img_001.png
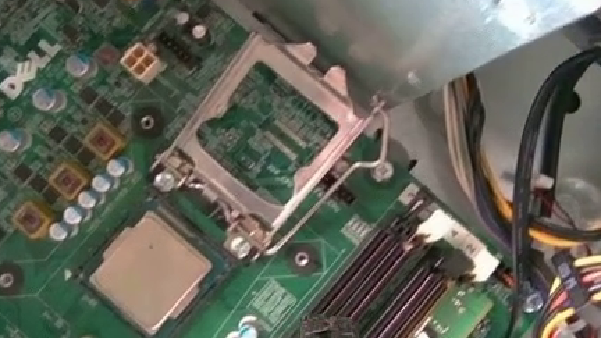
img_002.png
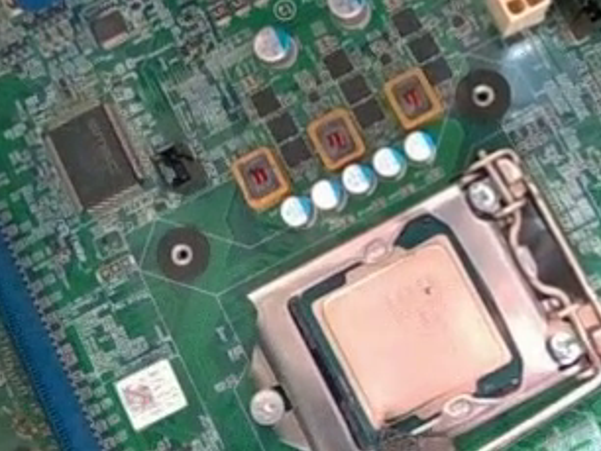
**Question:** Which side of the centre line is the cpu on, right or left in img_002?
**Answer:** right

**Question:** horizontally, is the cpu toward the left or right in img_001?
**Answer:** left

